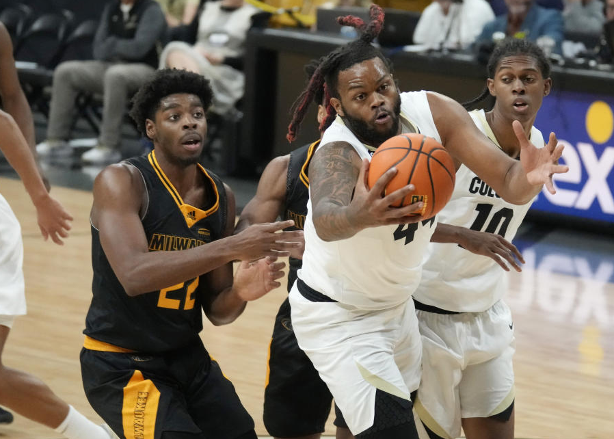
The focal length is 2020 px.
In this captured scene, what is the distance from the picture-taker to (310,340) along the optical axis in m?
6.42

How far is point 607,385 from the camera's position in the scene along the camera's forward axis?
10648mm

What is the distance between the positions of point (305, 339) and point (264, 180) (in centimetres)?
123

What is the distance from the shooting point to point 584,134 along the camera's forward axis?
1655 cm

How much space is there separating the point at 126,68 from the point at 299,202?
13228 millimetres

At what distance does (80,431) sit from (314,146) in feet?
4.80

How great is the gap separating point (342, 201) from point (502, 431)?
5.96 feet

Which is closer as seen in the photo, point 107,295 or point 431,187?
point 431,187

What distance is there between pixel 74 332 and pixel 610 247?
6073mm

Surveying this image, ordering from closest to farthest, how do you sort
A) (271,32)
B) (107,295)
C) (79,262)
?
(107,295) < (79,262) < (271,32)

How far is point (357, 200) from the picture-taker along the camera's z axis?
5.28 m

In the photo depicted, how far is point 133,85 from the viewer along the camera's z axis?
67.6 feet

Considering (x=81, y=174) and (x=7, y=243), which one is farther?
(x=81, y=174)

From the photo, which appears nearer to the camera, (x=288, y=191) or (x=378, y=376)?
(x=378, y=376)

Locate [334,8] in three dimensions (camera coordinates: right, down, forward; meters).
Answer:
(0.27, -2.05, 19.66)

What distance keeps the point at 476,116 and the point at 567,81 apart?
946 centimetres

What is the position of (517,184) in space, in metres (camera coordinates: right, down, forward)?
(0.64, -0.11, 6.12)

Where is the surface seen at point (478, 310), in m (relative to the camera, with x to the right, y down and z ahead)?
(0.61, 0.32, 7.15)

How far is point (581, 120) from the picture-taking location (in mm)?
16567

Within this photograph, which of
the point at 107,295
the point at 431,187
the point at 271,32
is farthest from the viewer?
the point at 271,32

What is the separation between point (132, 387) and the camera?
6.75 meters

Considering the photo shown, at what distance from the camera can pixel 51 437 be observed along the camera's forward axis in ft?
29.5

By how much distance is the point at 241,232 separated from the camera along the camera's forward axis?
6354 millimetres
